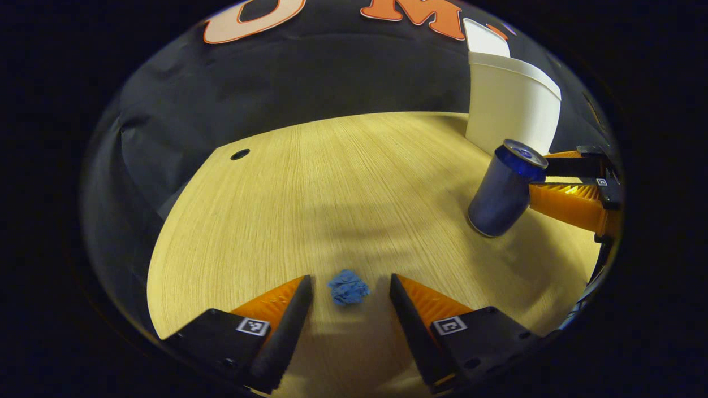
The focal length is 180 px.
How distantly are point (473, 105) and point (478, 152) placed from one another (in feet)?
0.441

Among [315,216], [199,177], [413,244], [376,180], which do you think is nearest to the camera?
[413,244]

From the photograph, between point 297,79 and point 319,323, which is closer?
point 319,323

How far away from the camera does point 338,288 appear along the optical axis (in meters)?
0.134

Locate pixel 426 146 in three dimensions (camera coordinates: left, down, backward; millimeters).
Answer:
(-144, -120, -330)

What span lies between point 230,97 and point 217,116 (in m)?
0.075

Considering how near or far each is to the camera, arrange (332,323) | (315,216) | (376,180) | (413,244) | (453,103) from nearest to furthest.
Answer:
(332,323), (413,244), (315,216), (376,180), (453,103)

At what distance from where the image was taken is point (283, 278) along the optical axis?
150 millimetres

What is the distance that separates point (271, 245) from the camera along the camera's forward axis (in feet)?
0.586

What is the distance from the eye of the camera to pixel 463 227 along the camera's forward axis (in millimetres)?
182

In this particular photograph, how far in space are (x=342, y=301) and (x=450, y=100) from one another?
723 millimetres

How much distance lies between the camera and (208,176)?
302 millimetres

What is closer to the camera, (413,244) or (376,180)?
(413,244)

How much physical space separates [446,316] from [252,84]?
57.1 centimetres

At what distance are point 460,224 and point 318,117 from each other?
18.65 inches

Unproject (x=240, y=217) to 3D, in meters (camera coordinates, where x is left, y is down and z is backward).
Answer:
(0.154, 0.028, -0.211)

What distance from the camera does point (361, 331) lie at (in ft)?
0.359

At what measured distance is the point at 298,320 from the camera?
0.295ft

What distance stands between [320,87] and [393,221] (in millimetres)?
435

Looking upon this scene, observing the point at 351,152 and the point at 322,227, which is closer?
the point at 322,227

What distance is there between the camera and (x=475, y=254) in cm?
15.4

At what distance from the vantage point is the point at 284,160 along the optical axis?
31.4cm

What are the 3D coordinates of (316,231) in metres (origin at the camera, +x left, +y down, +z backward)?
(0.041, 0.041, -0.192)
